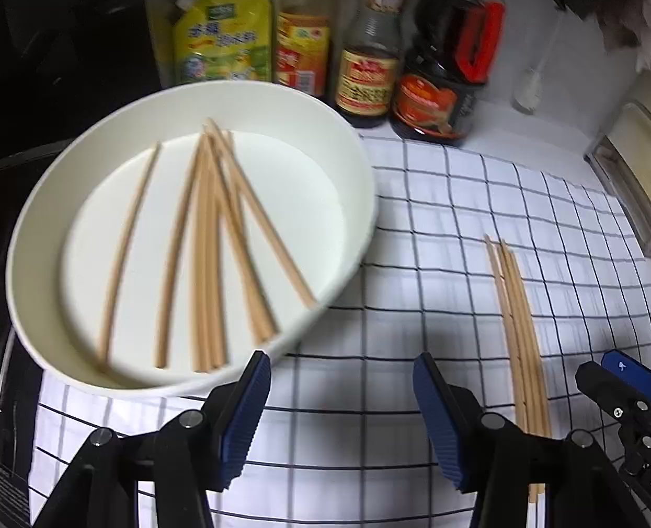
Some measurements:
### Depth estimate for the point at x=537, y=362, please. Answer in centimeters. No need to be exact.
It's 22 centimeters away.

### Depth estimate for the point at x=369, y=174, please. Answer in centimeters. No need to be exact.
It's 20 centimeters away.

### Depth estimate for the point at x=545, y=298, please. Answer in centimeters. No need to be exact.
It's 25 centimeters away.

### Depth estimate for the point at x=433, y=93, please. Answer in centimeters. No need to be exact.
It's 29 centimeters away.

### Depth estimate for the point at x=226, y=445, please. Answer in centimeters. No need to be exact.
It's 7 centimeters away.

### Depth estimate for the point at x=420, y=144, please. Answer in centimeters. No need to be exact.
It's 32 centimeters away.

